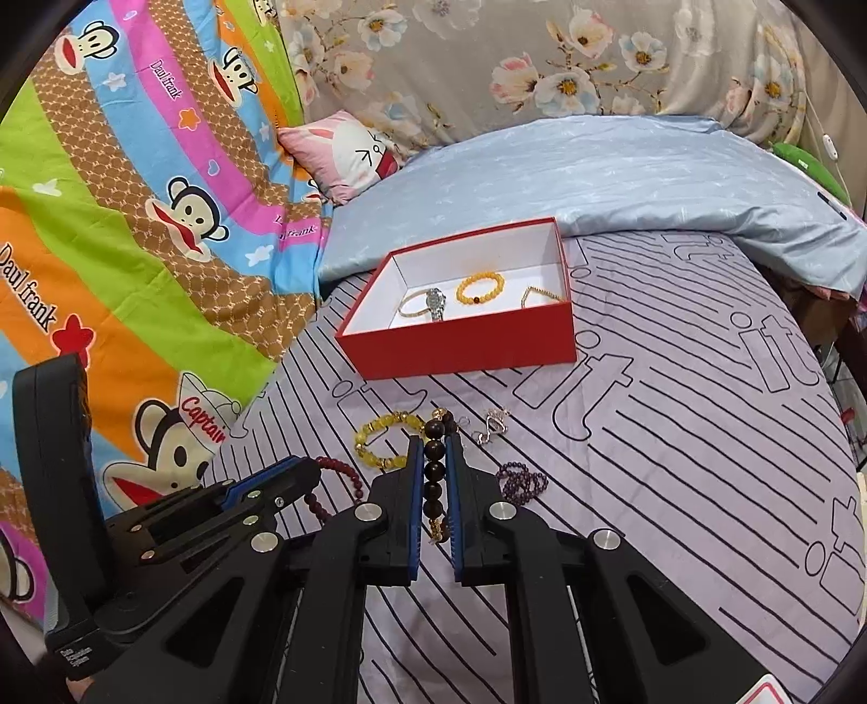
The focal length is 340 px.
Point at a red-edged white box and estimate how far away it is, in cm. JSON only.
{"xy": [498, 333], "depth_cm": 27.9}
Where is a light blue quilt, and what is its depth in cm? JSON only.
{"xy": [603, 174], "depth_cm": 50.5}
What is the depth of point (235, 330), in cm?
50.2
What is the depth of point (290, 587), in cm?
5.9
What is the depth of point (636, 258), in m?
0.354
